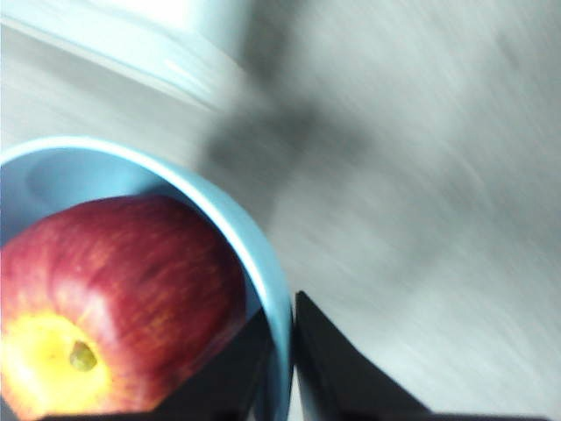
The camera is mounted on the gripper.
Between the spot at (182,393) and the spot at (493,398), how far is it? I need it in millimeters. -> ~140 mm.
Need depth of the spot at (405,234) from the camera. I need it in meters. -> ~0.165 m.
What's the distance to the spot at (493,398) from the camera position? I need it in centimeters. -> ~15.9 cm.
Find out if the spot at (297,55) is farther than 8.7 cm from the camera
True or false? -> True.
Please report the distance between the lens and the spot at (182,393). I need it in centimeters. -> ~7.1 cm.
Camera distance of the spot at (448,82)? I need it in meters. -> ~0.155 m.
